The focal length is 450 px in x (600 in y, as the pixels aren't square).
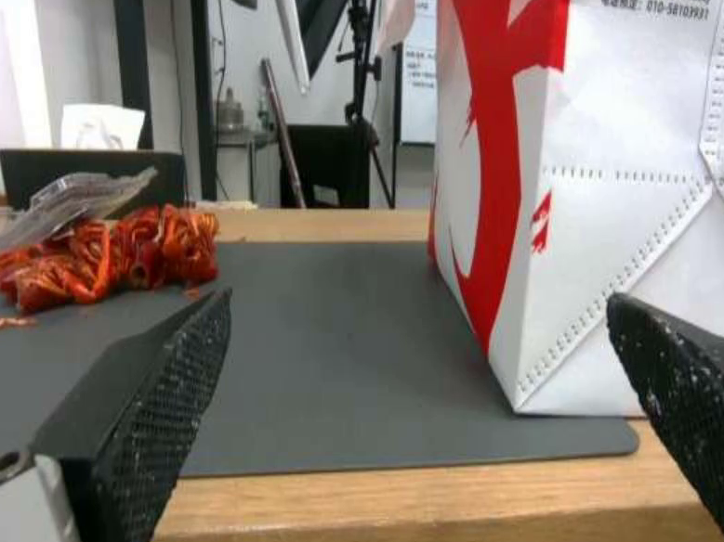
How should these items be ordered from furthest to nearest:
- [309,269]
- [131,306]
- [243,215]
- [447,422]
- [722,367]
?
[243,215] > [309,269] > [131,306] > [447,422] > [722,367]

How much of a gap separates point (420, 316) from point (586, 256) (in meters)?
0.167

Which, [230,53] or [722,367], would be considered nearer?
[722,367]

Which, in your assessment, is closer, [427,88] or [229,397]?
[229,397]

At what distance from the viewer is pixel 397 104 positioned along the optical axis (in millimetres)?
2574

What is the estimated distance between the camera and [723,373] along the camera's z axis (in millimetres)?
81

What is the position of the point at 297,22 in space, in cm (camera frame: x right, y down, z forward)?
(-17.1, -50.0, 122.2)

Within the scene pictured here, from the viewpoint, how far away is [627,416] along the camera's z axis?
0.226m

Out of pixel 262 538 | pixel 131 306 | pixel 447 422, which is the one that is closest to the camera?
pixel 262 538

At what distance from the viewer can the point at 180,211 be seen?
1.457ft

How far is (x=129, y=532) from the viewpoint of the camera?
0.076 metres

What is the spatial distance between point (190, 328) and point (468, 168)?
0.229 m

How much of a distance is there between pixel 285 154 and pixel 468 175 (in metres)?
2.405

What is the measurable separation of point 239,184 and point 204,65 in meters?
0.538

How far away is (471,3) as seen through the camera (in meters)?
0.277

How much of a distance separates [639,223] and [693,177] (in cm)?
2.9

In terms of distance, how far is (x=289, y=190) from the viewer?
269.5 centimetres

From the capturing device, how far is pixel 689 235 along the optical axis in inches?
8.26

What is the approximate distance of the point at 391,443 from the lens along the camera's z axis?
216 millimetres

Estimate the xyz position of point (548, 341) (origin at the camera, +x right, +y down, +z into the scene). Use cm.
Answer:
(9.3, 2.7, 21.9)

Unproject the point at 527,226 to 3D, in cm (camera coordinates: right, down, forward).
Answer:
(8.0, -1.6, 21.5)

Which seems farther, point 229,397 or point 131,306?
point 131,306

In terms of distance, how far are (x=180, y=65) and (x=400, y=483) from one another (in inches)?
49.33
